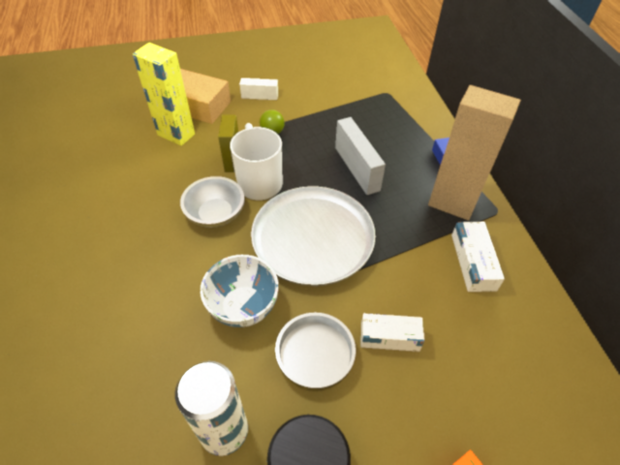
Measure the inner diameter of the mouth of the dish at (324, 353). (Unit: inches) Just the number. 3.4
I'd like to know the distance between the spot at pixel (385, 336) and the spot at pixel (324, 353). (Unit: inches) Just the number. 3.0
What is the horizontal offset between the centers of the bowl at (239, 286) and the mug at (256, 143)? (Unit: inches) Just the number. 8.6
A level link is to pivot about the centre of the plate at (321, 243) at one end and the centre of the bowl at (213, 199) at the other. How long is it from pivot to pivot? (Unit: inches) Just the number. 6.2
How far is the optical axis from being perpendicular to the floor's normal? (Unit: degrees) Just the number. 52
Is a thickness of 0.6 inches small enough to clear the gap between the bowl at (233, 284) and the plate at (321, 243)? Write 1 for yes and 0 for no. 0
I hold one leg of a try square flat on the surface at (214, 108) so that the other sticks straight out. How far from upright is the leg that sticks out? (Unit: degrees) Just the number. 89
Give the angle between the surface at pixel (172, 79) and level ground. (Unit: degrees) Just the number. 90
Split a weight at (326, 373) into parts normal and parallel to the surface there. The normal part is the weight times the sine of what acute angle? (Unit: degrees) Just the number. 90
